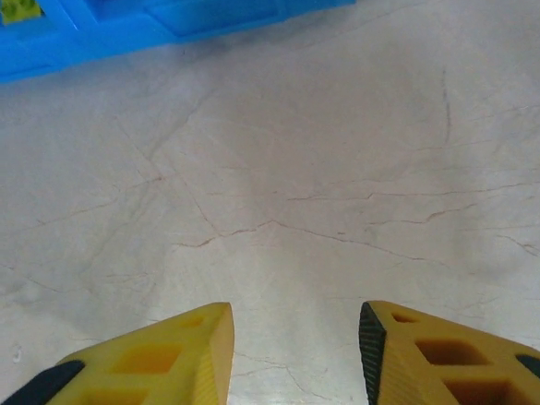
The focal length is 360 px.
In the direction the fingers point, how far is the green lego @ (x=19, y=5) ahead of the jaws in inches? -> Around 8.4 inches
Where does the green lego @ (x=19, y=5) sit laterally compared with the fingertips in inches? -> Left: 7.6 inches
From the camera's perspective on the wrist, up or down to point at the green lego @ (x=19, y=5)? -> Up
